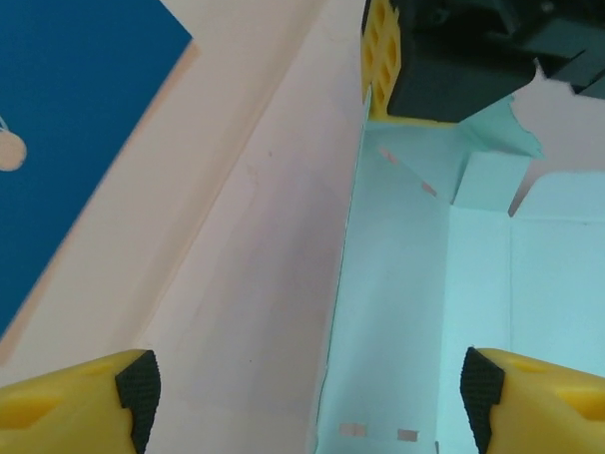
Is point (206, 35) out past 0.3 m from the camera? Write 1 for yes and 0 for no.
1
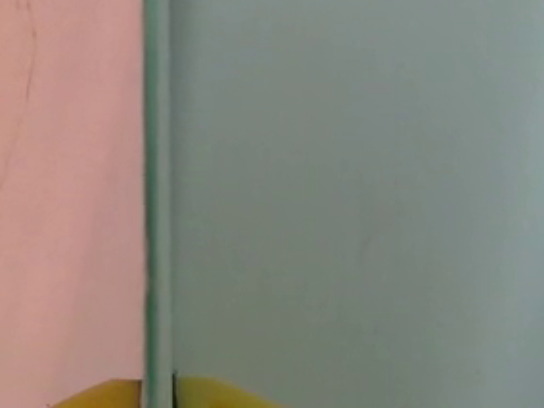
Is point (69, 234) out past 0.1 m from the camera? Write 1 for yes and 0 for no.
1
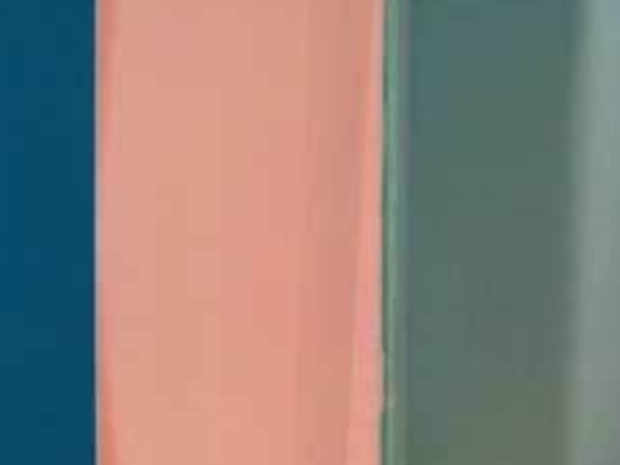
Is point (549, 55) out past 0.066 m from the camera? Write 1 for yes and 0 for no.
1
